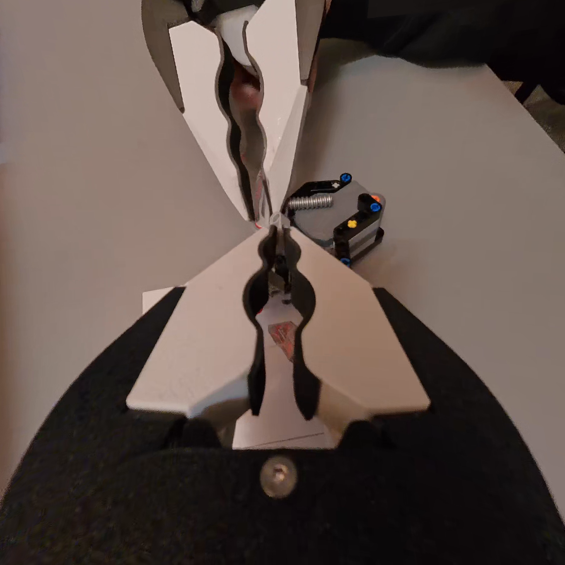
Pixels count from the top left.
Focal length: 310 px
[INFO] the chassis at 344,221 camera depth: 16.6 centimeters
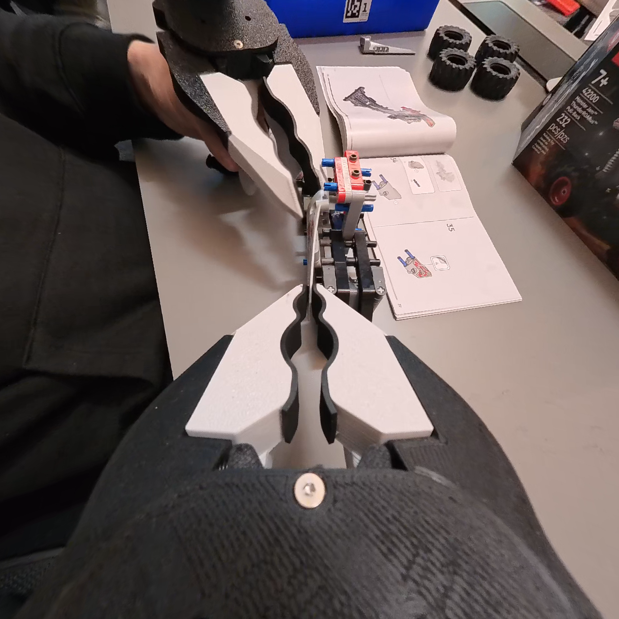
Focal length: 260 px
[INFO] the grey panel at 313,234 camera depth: 15.7 centimeters
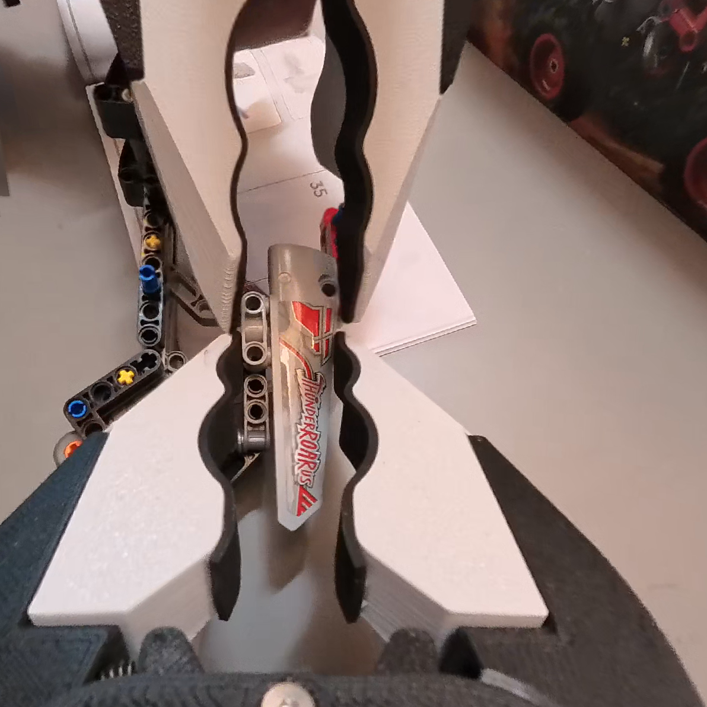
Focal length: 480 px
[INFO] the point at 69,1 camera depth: 25.2 centimeters
